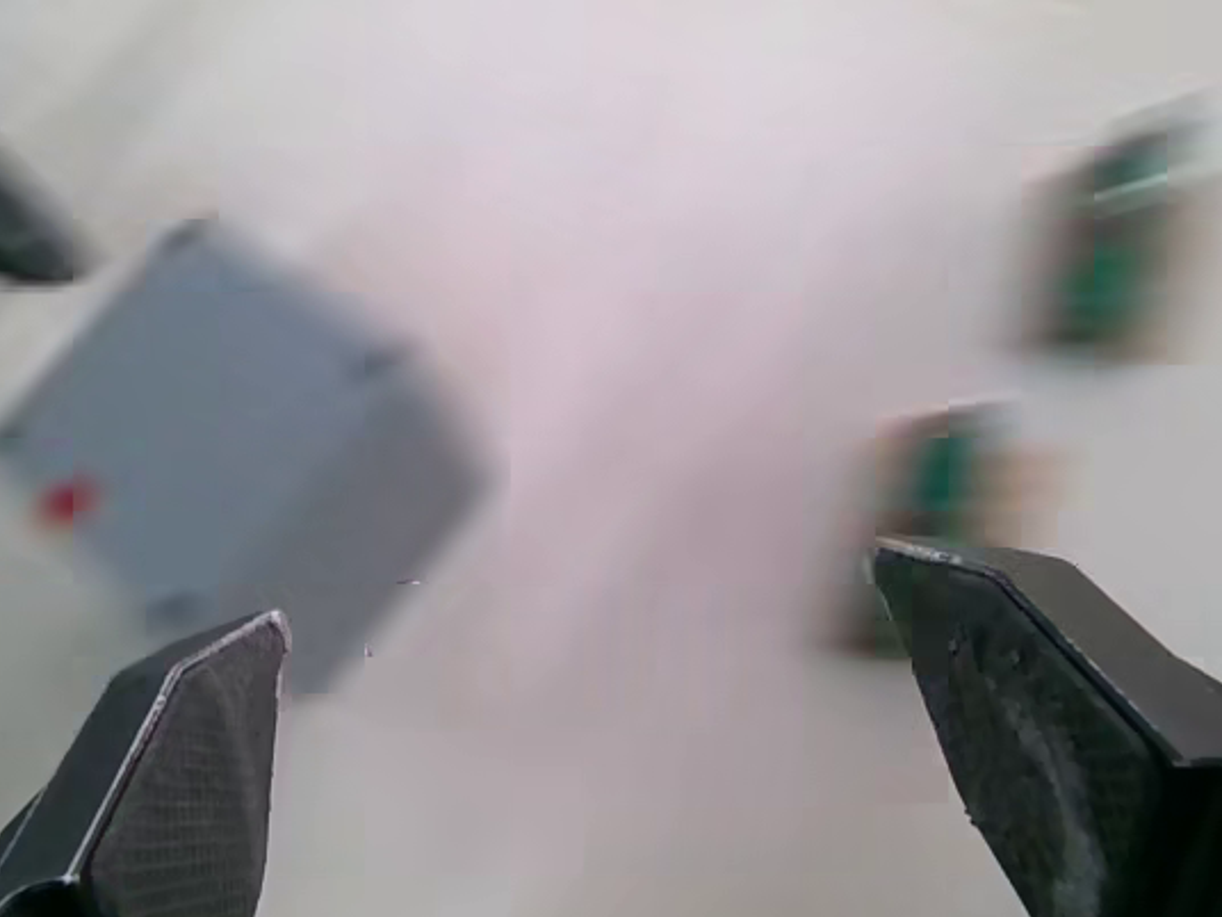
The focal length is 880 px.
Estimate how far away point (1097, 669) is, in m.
0.07
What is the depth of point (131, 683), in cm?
7.7
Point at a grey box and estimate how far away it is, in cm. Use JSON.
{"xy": [315, 477], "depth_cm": 16.3}
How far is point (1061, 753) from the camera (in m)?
0.07
